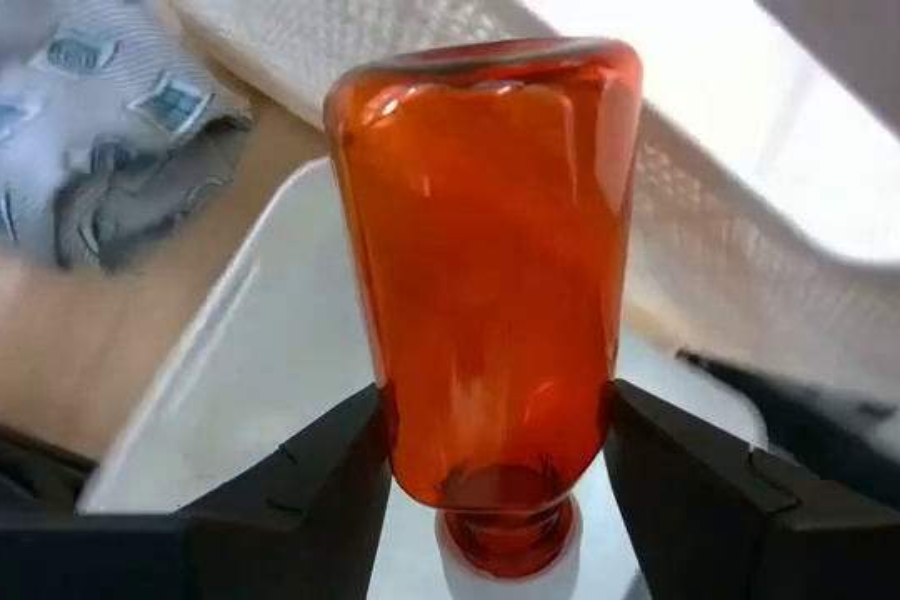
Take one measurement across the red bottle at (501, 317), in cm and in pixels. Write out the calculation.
Actual size ≈ 4.1 cm
Edges: (366, 315), (618, 320)
Size in the image = √((618 - 366)² + (320 - 315)²) = 252 px
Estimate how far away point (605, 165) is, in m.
0.076
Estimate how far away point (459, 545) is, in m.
0.097
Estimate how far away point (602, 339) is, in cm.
8.7
